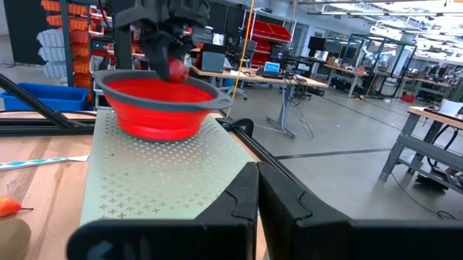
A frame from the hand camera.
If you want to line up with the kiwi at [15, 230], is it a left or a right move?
Left, judging by the image.
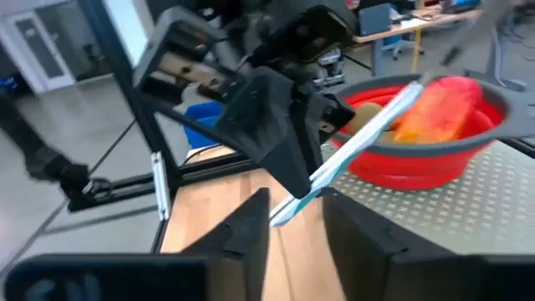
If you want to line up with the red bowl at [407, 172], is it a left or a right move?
Right, judging by the image.
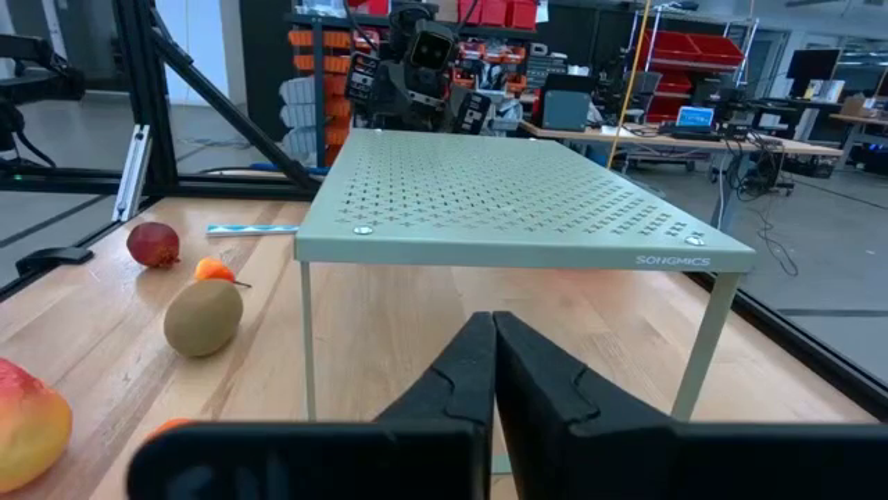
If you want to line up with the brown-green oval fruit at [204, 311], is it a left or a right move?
Left, judging by the image.
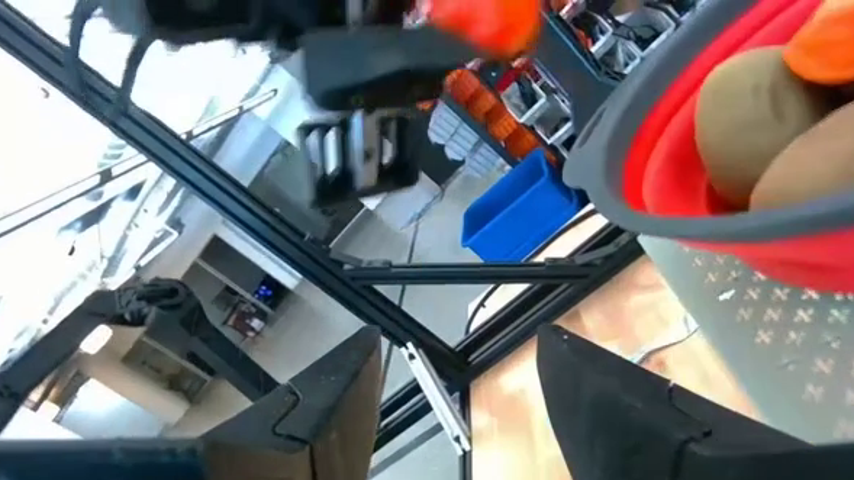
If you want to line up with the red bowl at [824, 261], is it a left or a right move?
Right, judging by the image.
